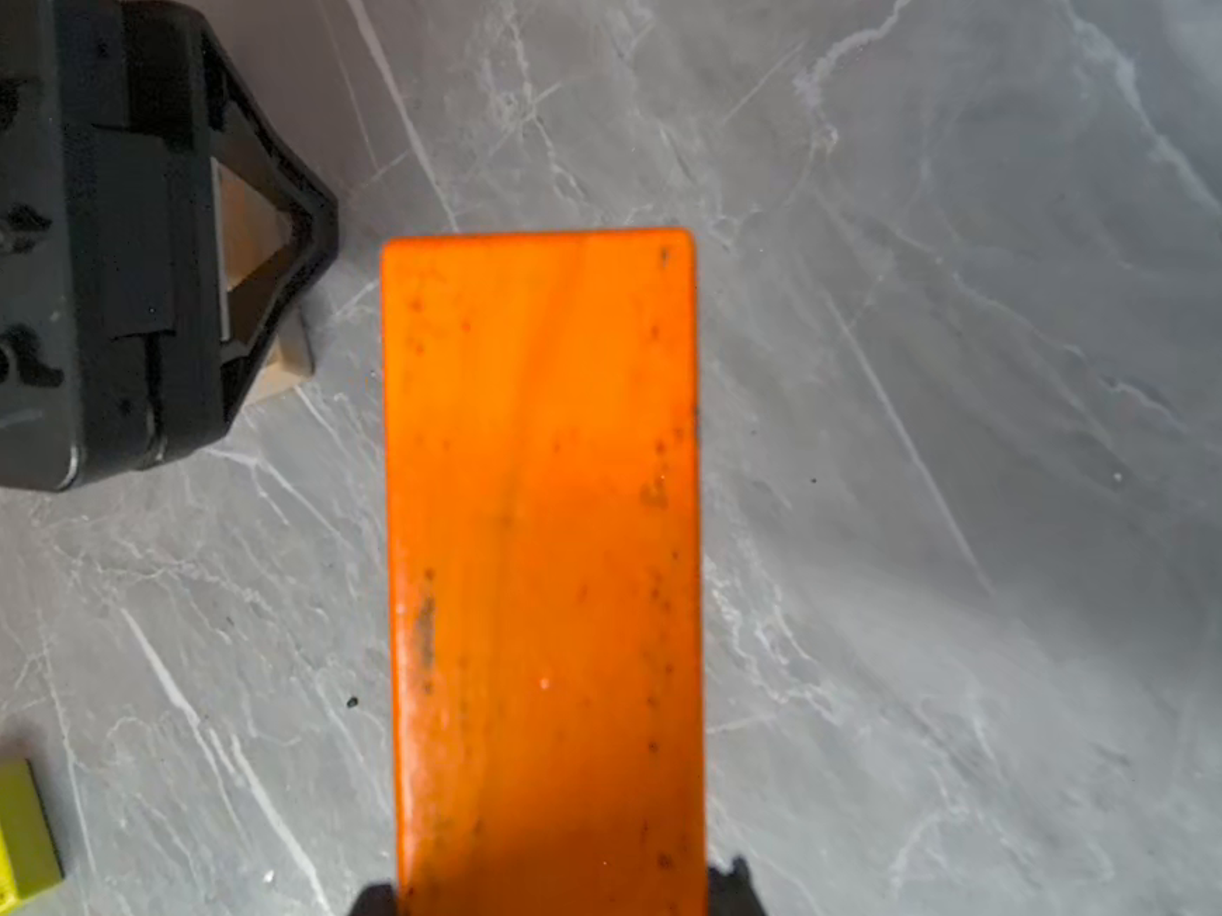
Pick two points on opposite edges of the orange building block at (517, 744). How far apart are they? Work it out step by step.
Real size ≈ 2.8 cm
Edges: (393, 747), (702, 742)
Apparent size = √((702 − 393)² + (747 − 742)²) = 309 px
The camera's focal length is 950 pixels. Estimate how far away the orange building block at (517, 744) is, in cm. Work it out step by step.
Depth = focal length × real size / apparent size = 950 × 2.8 / 309 = 8.6 cm
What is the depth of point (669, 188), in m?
0.21
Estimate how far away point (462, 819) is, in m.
0.09
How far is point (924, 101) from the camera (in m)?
0.20
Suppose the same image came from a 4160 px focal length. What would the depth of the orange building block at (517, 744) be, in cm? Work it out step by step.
Depth = focal length × real size / apparent size = 4160 × 2.8 / 309 = 37.7 cm
